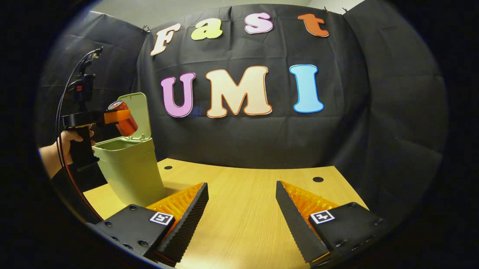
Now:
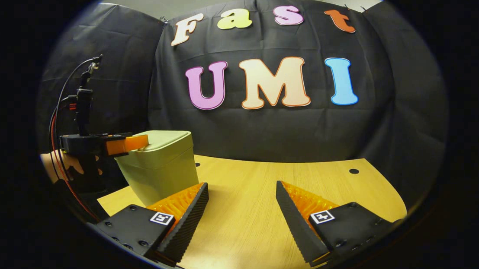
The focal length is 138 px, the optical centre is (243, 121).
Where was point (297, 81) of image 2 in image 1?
[259, 90]
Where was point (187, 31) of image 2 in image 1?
[165, 41]
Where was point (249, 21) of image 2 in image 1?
[220, 31]
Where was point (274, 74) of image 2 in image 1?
[237, 84]
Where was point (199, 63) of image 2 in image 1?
[172, 73]
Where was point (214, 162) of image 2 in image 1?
[184, 165]
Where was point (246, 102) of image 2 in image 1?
[211, 111]
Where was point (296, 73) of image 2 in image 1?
[258, 82]
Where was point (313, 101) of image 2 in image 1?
[275, 109]
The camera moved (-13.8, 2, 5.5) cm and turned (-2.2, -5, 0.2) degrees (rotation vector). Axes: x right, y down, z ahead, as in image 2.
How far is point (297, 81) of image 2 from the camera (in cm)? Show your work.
In image 1: (259, 90)
Lens distortion: too large to triangulate
Estimated depth ≈ 68.4 cm
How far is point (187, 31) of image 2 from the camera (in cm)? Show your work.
In image 1: (165, 41)
Lens distortion: too large to triangulate
Estimated depth ≈ 78.8 cm
